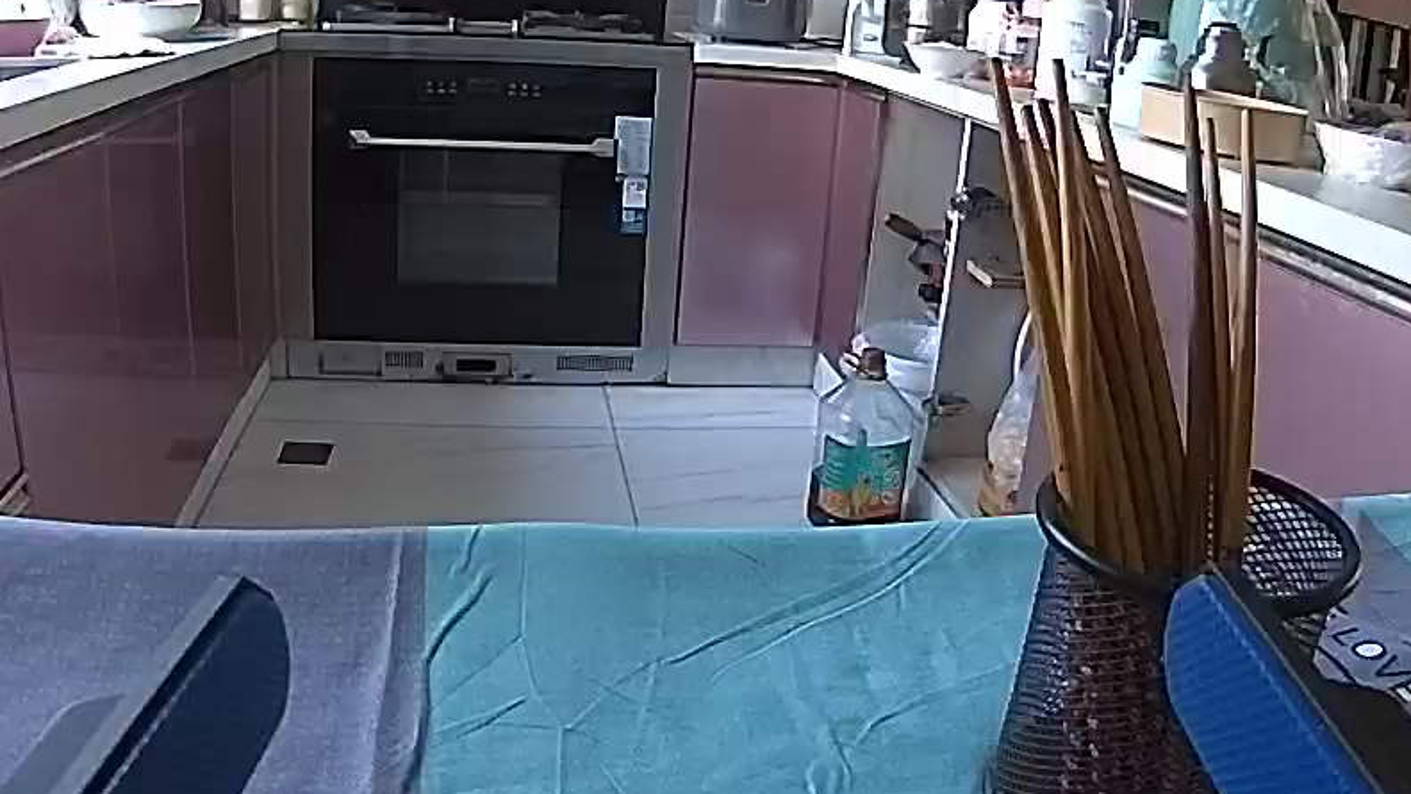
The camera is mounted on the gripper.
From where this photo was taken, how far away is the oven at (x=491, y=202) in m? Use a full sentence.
From where the picture was taken, the oven at (x=491, y=202) is about 2.3 m away.

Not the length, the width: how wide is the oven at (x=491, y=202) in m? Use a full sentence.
The oven at (x=491, y=202) measures 0.9 m across.

